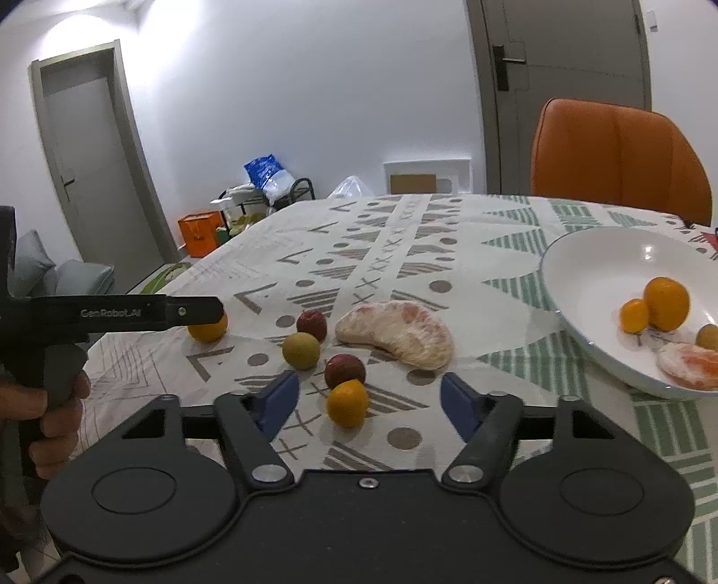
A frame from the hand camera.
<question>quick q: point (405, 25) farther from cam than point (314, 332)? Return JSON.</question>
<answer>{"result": true}</answer>
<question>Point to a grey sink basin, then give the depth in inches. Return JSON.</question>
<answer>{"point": null, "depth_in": null}</answer>
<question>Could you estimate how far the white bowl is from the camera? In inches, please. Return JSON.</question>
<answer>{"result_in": 9.4}</answer>
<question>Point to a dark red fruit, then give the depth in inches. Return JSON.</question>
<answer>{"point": [344, 369], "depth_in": 7.8}</answer>
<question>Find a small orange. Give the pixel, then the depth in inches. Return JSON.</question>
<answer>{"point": [347, 402], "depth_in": 6.9}</answer>
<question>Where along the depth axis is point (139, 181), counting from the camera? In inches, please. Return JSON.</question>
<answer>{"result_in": 81.8}</answer>
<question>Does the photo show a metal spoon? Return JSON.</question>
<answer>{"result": false}</answer>
